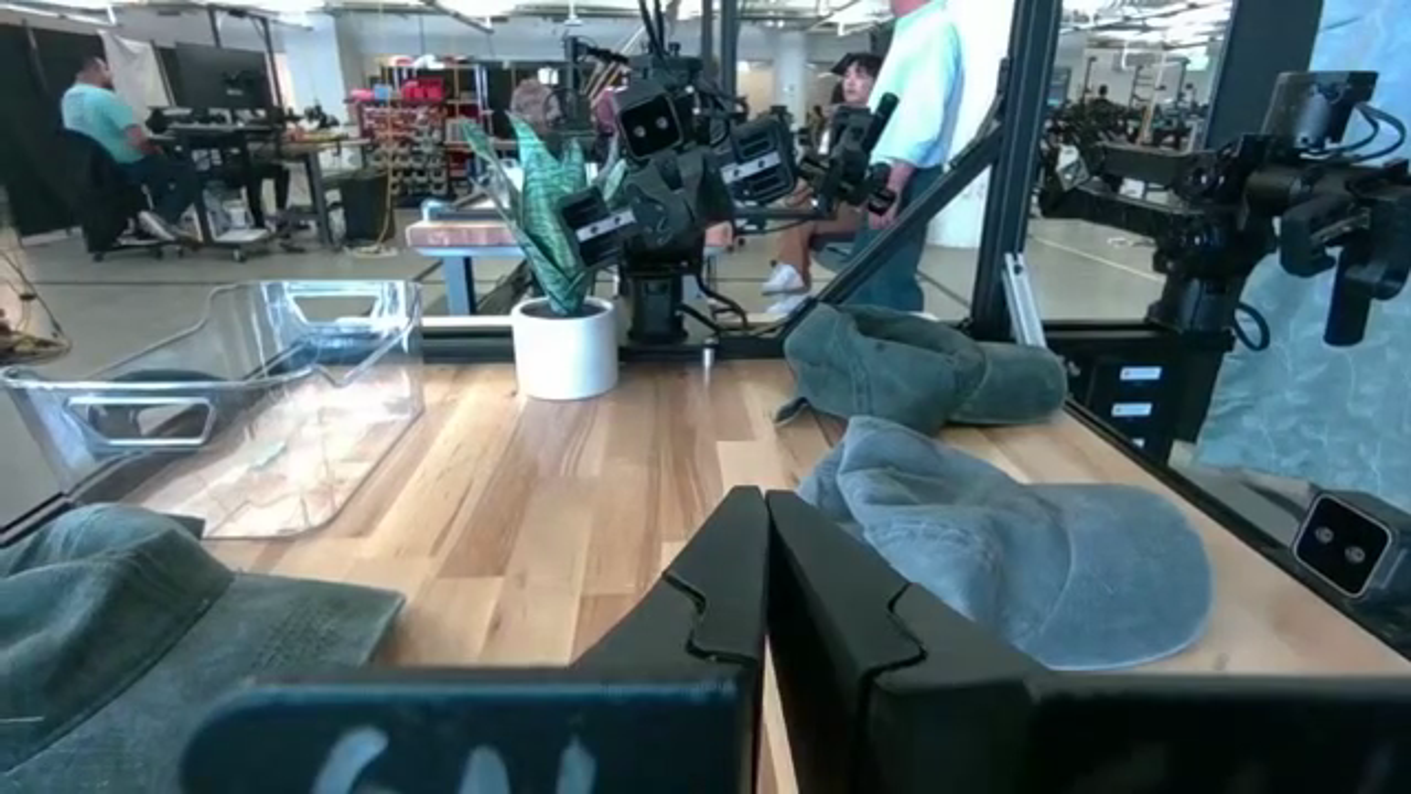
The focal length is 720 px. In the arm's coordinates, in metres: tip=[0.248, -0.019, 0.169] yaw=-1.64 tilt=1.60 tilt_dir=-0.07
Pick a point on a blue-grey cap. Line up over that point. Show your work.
Blue-grey cap: pixel (1015, 550)
Going straight down, the gripper lands: below the image
Offset right in the image ≈ 0.140 m
Offset up in the image ≈ 0.216 m
Image right, in the arm's axes = (cos(yaw), sin(yaw)) = (cos(-1.64), sin(-1.64)) = (-0.069, -0.998)
Image up, in the arm's axes = (-sin(yaw), cos(yaw)) = (0.998, -0.069)
Move = offset right × image right + offset up × image up = 0.140 × (-0.069, -0.998) + 0.216 × (0.998, -0.069) = (0.206, -0.155) m
Target = tip + move = (0.248, -0.019) + (0.206, -0.155) = (0.454, -0.174) m
Length of the move = √(0.206² + (-0.155)²) = 0.258 m
Already lined up (within 0.02 m)? 0.258 ≥ 0.02, so no
